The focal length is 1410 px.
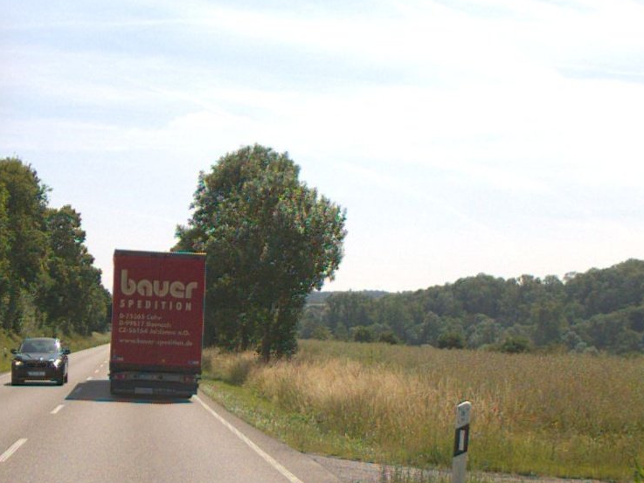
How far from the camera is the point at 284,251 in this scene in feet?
197

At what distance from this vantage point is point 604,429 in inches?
953

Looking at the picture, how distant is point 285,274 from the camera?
58.4 metres

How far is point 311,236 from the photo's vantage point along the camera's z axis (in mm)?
59970

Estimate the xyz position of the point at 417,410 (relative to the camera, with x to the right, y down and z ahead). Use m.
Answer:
(1.66, 2.83, 24.86)

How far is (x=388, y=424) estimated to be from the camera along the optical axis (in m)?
25.3

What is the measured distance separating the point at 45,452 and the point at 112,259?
19.2 meters

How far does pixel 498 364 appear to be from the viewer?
3152cm

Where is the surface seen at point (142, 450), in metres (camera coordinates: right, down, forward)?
(-2.54, 2.83, 19.83)

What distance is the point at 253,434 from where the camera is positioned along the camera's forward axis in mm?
24678

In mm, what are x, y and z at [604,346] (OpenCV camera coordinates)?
(6217, 2232, 32055)

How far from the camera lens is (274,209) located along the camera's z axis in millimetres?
61595

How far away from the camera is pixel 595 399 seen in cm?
2448

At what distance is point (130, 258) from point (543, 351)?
11.4 m

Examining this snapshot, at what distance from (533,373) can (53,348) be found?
2587 centimetres
